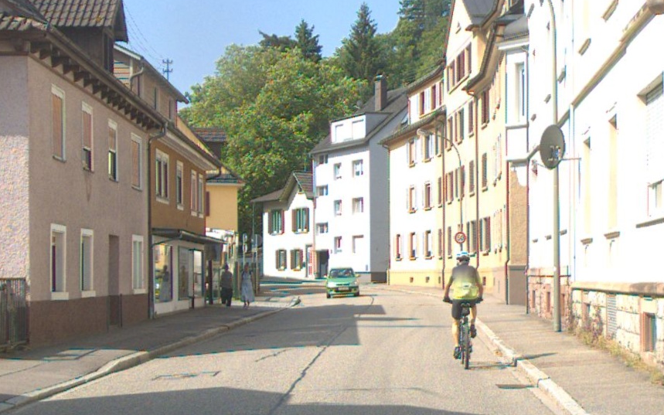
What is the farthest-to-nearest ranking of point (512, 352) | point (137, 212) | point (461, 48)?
point (461, 48)
point (137, 212)
point (512, 352)

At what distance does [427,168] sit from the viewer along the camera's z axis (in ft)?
251

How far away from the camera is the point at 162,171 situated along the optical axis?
127ft

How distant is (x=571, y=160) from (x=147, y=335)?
422 inches

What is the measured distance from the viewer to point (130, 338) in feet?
90.7

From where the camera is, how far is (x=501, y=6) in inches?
2189

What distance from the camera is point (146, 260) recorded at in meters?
35.6

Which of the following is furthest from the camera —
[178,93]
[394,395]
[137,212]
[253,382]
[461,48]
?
[461,48]

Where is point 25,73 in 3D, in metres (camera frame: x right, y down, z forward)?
(-5.70, -2.38, 23.99)

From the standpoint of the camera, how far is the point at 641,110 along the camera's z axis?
17.7m

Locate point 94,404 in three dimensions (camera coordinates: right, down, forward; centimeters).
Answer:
(-293, 234, 1569)

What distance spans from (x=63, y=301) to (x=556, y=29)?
12508mm

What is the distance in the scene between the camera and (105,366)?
70.0 feet

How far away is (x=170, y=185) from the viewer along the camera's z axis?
3994 cm

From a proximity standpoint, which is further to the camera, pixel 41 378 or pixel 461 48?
pixel 461 48

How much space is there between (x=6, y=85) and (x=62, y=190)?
2.86 m

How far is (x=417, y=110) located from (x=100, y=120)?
51541mm

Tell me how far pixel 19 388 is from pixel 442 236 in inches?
2182

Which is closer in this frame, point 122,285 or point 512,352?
point 512,352

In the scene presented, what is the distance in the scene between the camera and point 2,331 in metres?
22.4

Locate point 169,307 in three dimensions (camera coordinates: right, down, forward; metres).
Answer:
(-5.05, 2.98, 39.42)

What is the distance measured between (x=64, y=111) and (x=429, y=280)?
51.3 m

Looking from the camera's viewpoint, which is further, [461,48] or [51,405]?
[461,48]
